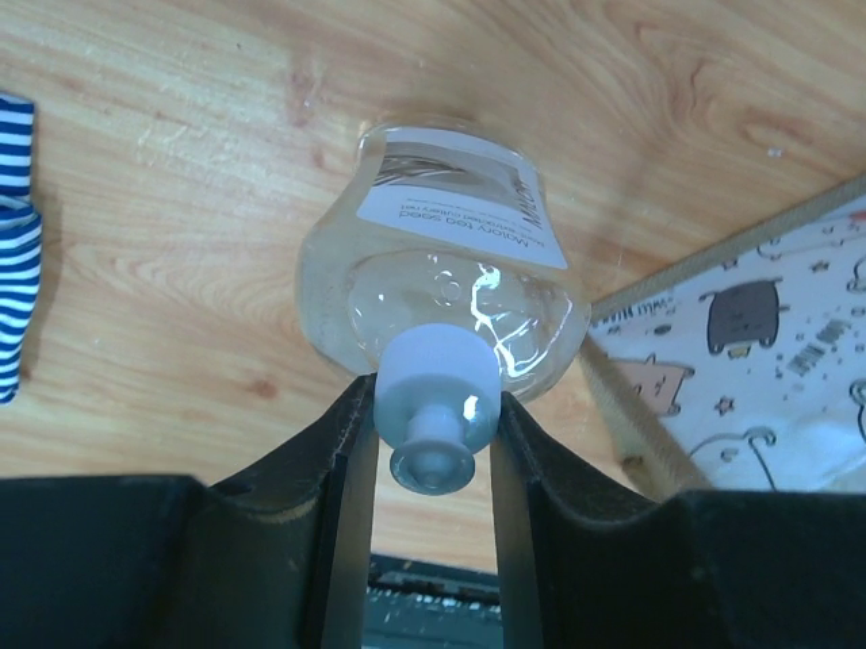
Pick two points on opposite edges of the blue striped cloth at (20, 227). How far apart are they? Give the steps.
Real size ≈ 12.9 cm
Edge pixels: (20, 99), (20, 356)
Apparent size = 356 - 99 = 257 px
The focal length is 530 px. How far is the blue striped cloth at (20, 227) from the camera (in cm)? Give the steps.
Distance = focal length × real size / apparent size = 530 × 12.9 / 257 = 26.6 cm
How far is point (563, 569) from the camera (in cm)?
6.1
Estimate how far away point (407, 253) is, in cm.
15.1
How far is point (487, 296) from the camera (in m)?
0.15
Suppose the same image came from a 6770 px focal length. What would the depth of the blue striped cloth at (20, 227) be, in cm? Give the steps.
Distance = focal length × real size / apparent size = 6770 × 12.9 / 257 = 339.8 cm
